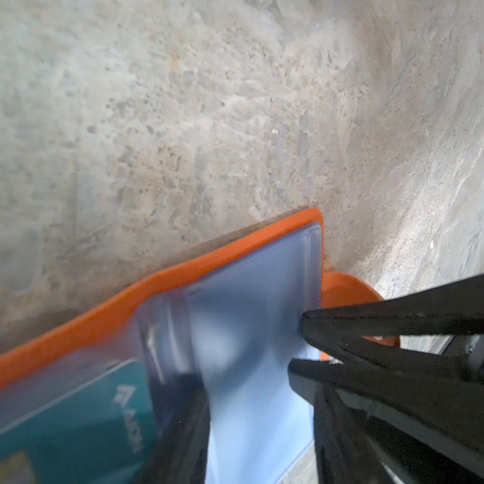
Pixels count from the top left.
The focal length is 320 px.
the teal credit card lateral side	left
